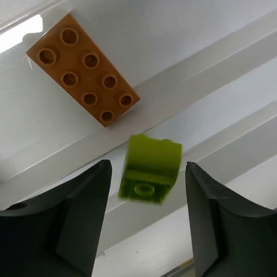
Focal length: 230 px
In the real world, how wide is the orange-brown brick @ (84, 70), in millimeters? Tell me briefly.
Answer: The width of the orange-brown brick @ (84, 70) is 31 mm.
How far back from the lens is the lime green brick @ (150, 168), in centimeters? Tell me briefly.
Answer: The lime green brick @ (150, 168) appears at a camera distance of 13.6 cm.
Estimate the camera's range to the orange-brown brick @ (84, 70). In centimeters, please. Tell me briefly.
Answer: From the lens, the orange-brown brick @ (84, 70) is about 13.0 cm away.
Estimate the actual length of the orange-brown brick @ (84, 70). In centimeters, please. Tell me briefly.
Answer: Lengthwise, the orange-brown brick @ (84, 70) comes in at around 6.2 cm.
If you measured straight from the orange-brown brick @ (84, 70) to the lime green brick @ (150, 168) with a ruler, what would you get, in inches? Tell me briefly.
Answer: As the crow flies, the orange-brown brick @ (84, 70) to the lime green brick @ (150, 168) is 2.7 in.
